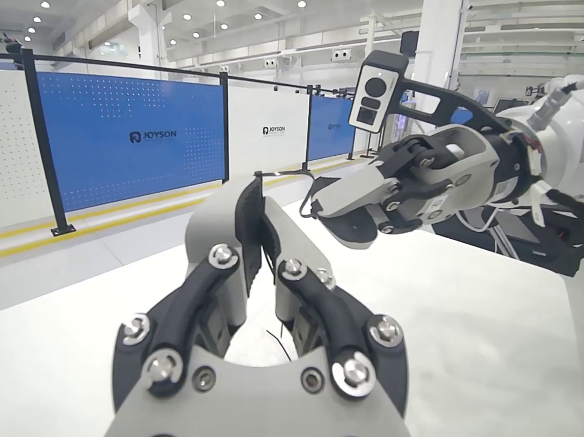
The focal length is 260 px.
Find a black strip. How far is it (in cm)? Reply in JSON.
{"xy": [27, 55], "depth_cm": 144.8}
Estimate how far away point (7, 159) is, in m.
1.545
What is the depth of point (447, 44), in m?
3.202
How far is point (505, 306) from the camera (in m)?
0.360
